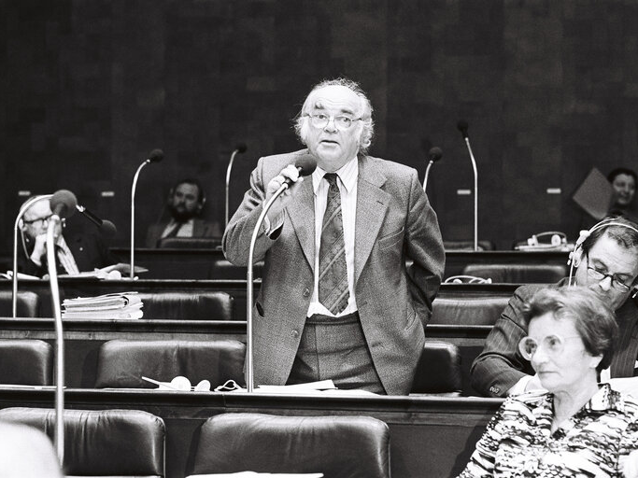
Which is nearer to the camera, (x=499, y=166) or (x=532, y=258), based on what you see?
(x=532, y=258)

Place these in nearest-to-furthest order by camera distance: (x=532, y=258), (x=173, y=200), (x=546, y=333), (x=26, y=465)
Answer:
1. (x=26, y=465)
2. (x=546, y=333)
3. (x=532, y=258)
4. (x=173, y=200)

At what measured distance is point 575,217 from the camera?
660 inches

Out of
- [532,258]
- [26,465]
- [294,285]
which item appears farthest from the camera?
[532,258]

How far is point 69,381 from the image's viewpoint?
7.76 m

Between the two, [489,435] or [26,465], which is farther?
[489,435]

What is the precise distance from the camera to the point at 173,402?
5424 millimetres

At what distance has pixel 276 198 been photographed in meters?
5.73

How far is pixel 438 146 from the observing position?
16.9 metres

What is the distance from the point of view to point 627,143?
54.8 feet

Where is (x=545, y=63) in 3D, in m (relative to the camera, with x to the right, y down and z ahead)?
(1.77, -1.37, 16.74)

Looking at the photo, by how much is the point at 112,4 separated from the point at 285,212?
450 inches

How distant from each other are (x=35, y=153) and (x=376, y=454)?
12905 mm

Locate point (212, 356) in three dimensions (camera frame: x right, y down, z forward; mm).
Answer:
(-324, 356, 6533)

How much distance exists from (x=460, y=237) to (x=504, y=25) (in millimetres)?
1694

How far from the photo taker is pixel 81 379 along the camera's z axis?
776cm

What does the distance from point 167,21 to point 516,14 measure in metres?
2.84

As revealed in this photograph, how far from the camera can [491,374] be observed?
5.66 m

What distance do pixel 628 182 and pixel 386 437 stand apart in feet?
36.3

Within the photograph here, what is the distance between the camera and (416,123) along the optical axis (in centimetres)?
1692

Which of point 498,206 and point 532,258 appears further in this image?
point 498,206

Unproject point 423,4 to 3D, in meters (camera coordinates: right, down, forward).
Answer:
(0.82, -1.85, 16.92)

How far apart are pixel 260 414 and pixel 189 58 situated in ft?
40.5
